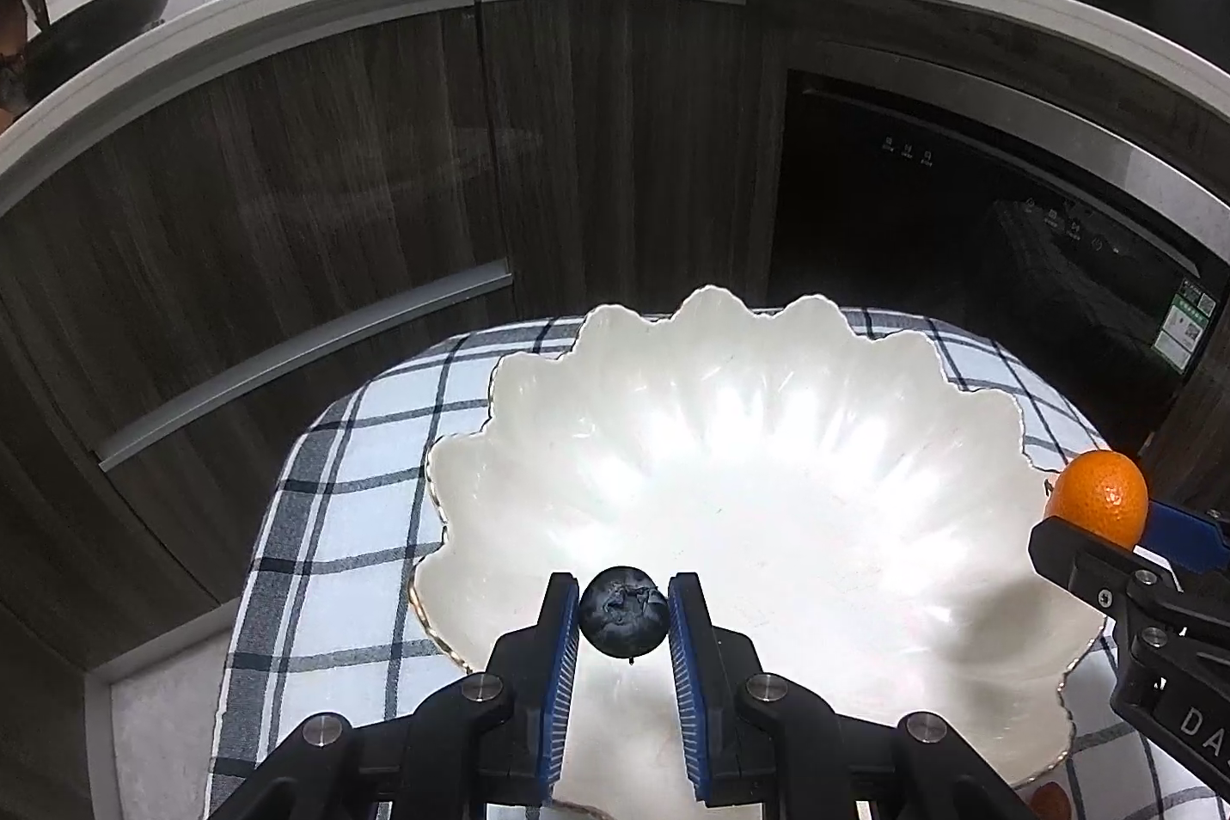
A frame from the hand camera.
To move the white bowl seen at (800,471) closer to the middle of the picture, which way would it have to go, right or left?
left

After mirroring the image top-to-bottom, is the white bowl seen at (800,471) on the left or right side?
right

